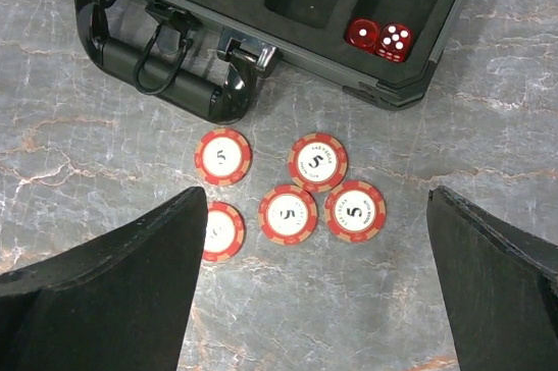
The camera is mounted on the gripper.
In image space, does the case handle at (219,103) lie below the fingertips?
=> No
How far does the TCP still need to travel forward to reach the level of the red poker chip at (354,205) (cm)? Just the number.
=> 7.1
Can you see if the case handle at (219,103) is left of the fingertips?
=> Yes
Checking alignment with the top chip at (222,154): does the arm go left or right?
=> left
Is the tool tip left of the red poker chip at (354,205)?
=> Yes
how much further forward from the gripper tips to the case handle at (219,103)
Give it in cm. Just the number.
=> 12.1
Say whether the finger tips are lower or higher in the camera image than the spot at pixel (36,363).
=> Higher
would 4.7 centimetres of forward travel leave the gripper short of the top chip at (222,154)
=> Yes
